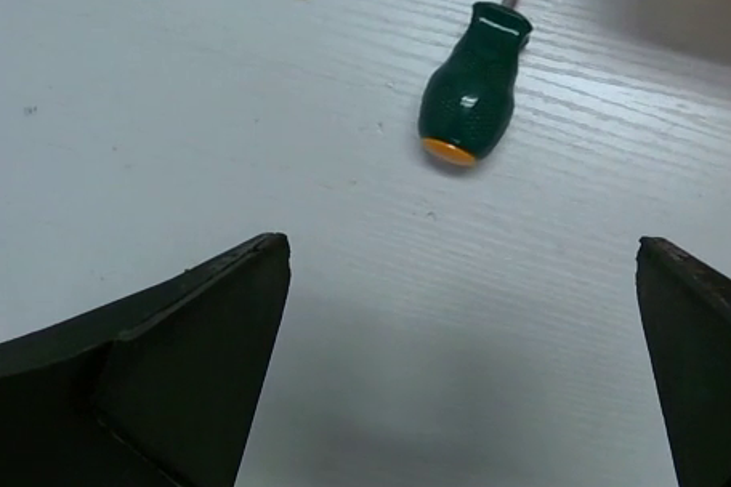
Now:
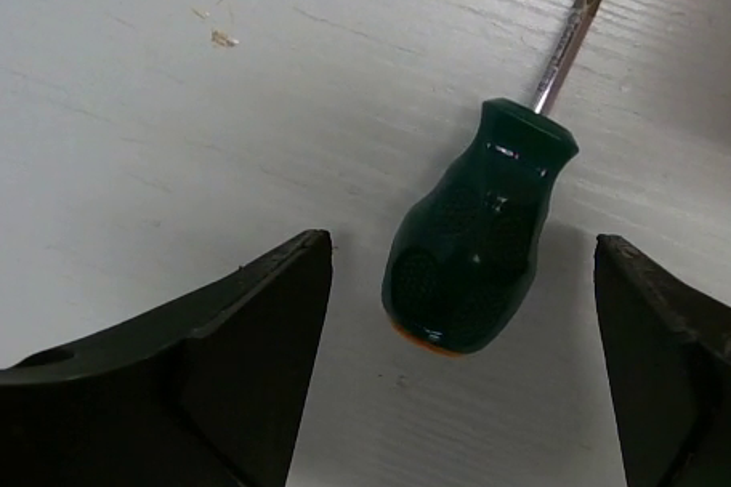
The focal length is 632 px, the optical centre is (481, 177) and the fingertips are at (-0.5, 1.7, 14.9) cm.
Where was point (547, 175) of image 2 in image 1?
[516, 41]
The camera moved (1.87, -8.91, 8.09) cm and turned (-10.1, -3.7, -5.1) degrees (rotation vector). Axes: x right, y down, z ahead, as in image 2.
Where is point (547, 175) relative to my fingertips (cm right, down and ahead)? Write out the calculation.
Match in image 1: (516, 41)
Lens distortion: small
Without the rotation = (516, 41) rotated by (10.1, 3.7, 5.1) degrees = (578, -77)
Disparity in y = -77 − 175 = -252 px
Pixels from centre = -77 − 177 = -254 px
Depth = (focal length × move down − pixels from centre × move ahead) / disparity = (632 × (-8.91) − (-254) × 8.09) / (-252) = (-5631.12 − (-2054.86)) / (-252) = -3576.26 / (-252) = 14.2 cm
Right of the camera = (x − centre x) × depth / focal length = (547 − 481) × 14.2 / 632 = 1.5 cm
Down from the camera = (y − centre y) × depth / focal length = (175 − 177) × 14.2 / 632 = 0.0 cm
From the fingertips = (right, down, depth) − fingertips = (1.5, 0.0, 14.2) − (-0.5, 1.7, 14.9) = (2.0, -1.7, -0.7) cm
Is that point where the fingertips would close? maybe
